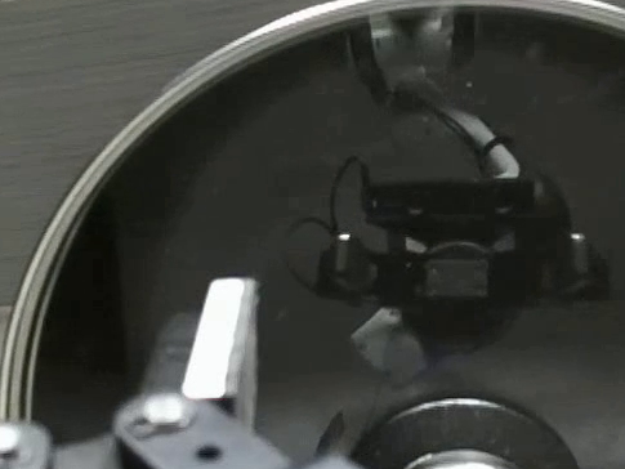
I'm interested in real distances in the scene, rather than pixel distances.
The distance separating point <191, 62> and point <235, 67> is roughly 11.2 cm.
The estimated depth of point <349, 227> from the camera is 35.3 cm.
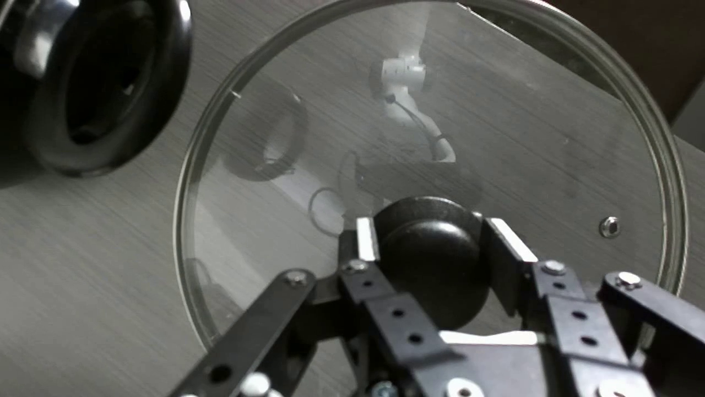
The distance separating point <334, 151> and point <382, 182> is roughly 3.2 cm.
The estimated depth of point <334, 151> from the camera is 22.8 cm.
